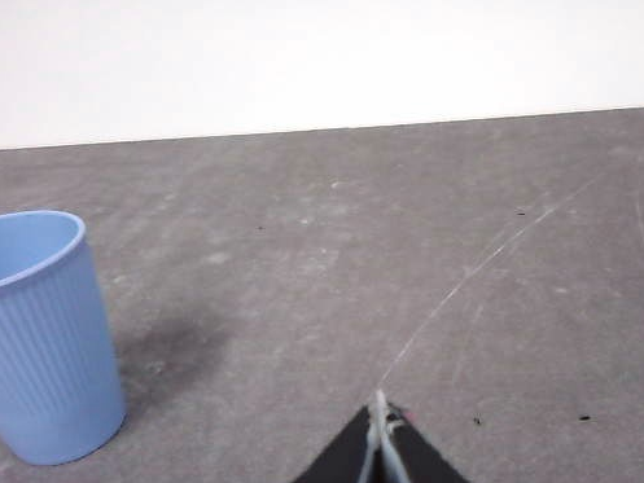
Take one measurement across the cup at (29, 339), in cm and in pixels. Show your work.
Actual size ≈ 12.7 cm
Edge pixels: (5, 214), (53, 464)
Apparent size = √((53 - 5)² + (464 - 214)²) = 255 px
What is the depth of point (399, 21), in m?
0.655
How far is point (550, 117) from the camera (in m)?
0.693
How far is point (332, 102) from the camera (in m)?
0.710
